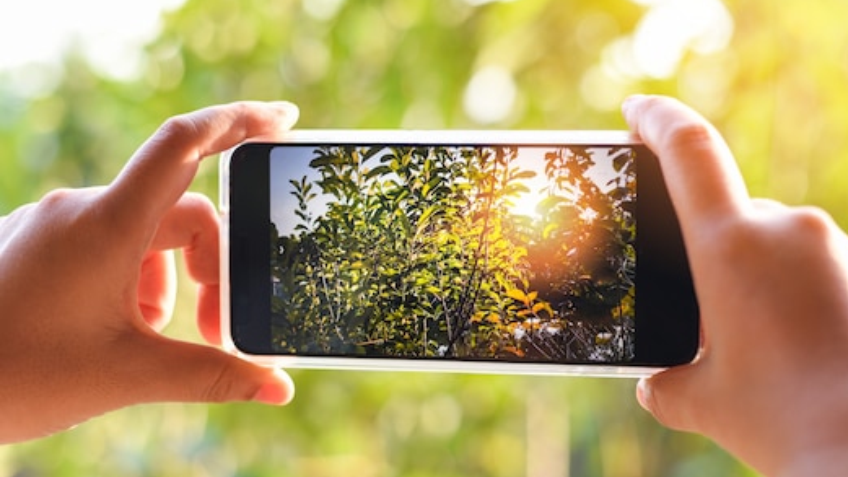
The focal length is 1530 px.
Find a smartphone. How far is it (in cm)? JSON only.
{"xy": [454, 254], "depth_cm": 48.1}
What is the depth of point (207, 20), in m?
0.624
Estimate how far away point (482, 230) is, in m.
0.480
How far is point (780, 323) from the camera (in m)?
0.398
